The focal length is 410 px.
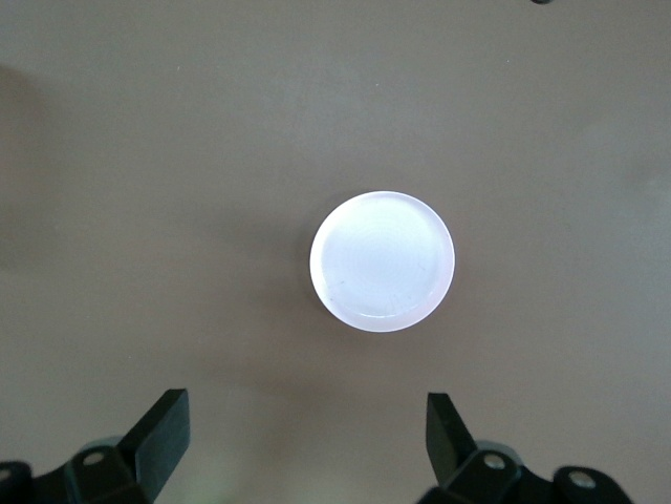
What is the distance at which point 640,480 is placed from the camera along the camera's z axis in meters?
0.598

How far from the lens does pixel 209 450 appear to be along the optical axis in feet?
1.891

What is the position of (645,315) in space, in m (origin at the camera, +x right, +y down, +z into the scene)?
(0.422, 0.085, 0.552)

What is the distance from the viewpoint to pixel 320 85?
1.610ft

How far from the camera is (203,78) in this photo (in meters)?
0.486

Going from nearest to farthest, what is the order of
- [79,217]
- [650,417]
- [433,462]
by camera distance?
1. [433,462]
2. [79,217]
3. [650,417]

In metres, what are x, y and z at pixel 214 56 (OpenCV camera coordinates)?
(-0.148, -0.235, 0.481)

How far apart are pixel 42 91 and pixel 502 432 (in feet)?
2.468

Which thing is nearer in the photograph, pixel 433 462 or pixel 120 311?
pixel 433 462

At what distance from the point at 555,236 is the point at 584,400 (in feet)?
0.803

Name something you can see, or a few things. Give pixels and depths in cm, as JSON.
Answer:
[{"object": "white plate", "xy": [383, 261], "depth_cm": 53.4}]

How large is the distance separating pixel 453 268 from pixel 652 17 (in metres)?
0.377

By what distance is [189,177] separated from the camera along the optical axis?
50.8 cm

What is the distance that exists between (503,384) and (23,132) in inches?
27.83

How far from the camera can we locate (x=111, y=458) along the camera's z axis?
4.26 inches

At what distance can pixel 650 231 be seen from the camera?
53.0 cm

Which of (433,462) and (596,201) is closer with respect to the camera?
(433,462)

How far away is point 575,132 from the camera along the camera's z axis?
505 mm
